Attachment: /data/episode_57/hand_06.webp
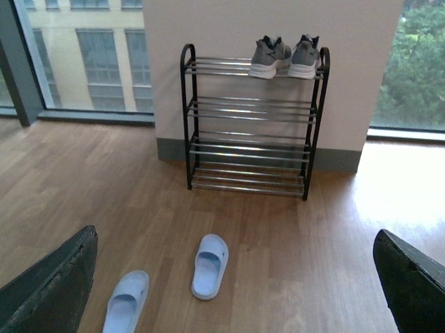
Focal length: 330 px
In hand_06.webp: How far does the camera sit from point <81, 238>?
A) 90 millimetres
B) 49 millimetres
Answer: A
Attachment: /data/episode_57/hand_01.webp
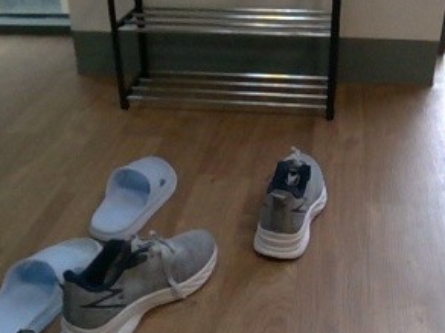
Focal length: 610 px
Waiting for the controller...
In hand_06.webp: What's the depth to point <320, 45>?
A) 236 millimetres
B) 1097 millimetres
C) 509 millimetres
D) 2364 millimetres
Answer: B
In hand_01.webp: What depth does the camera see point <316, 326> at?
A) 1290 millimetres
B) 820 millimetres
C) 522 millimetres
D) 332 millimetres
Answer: B
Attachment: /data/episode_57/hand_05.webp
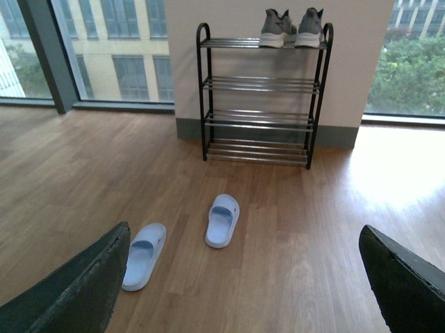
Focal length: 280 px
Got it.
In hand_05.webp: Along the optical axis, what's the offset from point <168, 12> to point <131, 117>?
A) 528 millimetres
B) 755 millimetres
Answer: A
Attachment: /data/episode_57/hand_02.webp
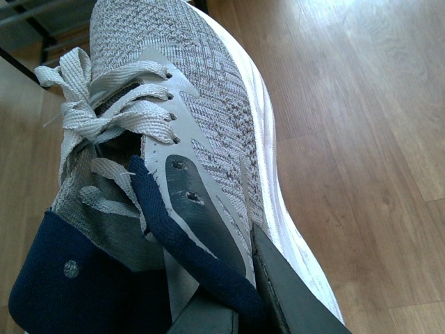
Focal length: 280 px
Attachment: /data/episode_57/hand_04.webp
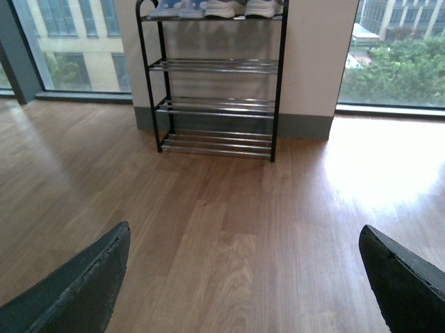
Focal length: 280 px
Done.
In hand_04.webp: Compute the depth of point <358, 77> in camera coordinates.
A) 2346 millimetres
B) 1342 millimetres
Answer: B
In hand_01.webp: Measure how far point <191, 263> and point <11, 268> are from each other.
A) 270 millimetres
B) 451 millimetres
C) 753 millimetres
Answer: A
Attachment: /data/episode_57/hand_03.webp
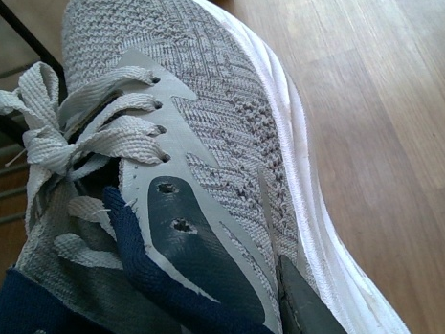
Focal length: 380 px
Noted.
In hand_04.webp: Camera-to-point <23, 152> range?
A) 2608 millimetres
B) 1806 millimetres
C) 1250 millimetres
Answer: C
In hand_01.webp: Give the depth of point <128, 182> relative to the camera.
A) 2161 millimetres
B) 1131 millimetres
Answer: B
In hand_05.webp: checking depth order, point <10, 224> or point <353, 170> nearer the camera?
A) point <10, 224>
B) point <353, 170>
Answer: A
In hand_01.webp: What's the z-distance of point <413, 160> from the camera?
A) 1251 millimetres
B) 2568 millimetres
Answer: A
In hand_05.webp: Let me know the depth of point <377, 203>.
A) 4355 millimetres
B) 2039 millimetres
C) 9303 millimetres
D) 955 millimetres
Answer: D
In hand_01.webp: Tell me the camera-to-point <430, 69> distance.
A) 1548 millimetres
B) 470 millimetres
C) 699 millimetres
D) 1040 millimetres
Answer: A
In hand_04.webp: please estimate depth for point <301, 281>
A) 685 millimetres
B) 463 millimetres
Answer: A
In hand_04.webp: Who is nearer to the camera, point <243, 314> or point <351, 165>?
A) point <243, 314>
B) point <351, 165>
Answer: A
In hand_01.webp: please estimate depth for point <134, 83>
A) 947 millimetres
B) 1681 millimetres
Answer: B
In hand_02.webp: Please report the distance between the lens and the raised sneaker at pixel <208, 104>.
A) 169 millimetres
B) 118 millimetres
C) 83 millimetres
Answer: B
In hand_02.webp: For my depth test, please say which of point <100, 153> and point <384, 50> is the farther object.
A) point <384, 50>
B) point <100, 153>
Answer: A
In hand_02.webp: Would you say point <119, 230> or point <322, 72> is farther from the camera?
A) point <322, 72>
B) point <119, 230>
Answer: A
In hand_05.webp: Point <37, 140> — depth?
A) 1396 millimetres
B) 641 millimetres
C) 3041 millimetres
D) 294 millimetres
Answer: A
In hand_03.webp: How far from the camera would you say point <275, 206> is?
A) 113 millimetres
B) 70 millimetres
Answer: A
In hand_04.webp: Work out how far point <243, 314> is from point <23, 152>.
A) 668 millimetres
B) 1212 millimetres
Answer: B
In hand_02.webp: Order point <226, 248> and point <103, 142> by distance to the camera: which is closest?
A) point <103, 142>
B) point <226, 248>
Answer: B
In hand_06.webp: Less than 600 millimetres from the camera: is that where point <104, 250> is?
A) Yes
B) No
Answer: B
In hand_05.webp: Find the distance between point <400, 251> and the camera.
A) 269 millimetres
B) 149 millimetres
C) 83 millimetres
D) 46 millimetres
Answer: C
